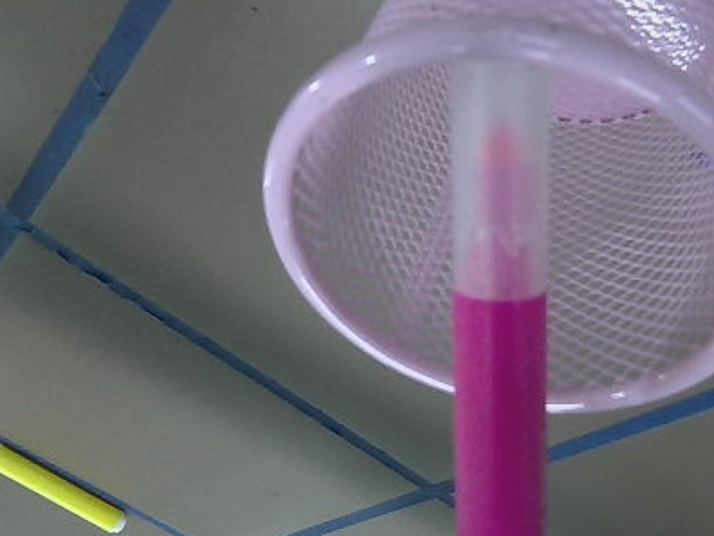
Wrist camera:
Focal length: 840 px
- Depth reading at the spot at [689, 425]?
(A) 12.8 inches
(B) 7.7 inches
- A
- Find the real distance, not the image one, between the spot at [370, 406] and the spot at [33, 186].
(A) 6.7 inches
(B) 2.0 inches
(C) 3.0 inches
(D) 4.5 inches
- A
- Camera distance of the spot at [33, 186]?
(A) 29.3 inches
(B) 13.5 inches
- B
